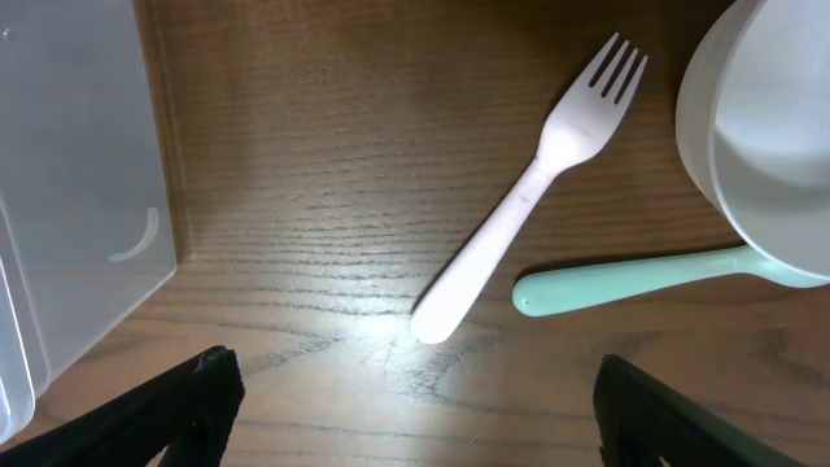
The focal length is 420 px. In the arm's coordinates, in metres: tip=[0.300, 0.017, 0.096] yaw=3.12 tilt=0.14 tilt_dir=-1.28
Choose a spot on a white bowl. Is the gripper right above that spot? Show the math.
White bowl: at (767, 130)
Where the gripper would land: (422, 238)
Error right in the picture ≈ 0.142 m
Error up in the picture ≈ 0.053 m
Picture right, in the arm's axes = (cos(yaw), sin(yaw)) = (cos(3.12), sin(3.12)) = (-1.000, 0.022)
Picture up, in the arm's axes = (-sin(yaw), cos(yaw)) = (-0.022, -1.000)
Move = error right × picture right + error up × picture up = 0.142 × (-1.000, 0.022) + 0.053 × (-0.022, -1.000) = (-0.143, -0.050) m
New position = tip + move = (0.300, 0.017) + (-0.143, -0.050) = (0.157, -0.033) m
Length of the move = √((-0.143)² + (-0.050)²) = 0.151 m
Lined up (within 0.02 m)? 0.151 ≥ 0.02, so no
